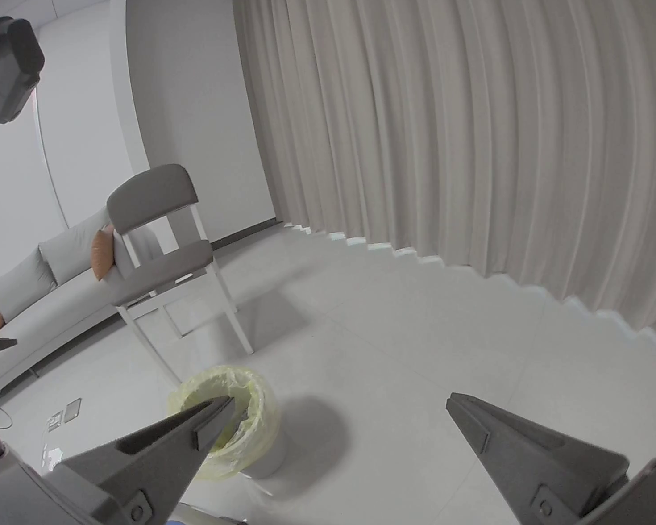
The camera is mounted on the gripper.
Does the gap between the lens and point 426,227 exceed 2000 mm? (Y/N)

N

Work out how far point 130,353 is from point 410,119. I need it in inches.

around 76 in

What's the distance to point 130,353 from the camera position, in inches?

around 39 in

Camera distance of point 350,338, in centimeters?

around 87 cm

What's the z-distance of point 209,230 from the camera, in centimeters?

around 225 cm

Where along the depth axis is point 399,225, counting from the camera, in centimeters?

around 138 cm

